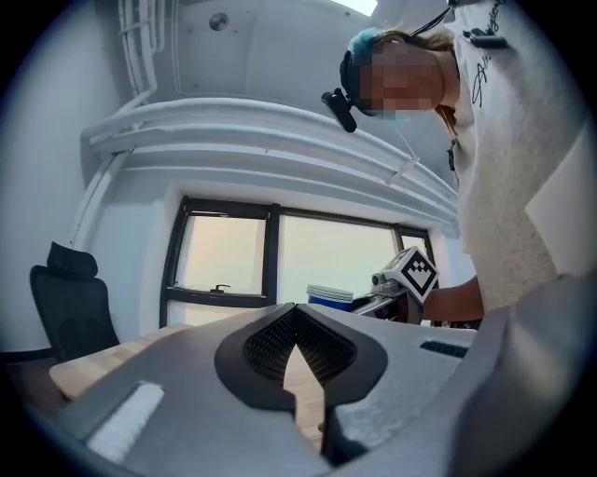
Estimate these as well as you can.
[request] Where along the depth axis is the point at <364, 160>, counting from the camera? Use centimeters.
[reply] 107.9
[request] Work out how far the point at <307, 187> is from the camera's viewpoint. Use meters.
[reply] 1.233
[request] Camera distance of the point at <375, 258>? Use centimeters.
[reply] 158.6
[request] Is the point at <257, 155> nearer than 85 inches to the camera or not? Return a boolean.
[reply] True
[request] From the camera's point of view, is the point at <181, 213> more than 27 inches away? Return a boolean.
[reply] True
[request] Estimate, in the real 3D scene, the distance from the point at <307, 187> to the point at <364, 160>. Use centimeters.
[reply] 56.1
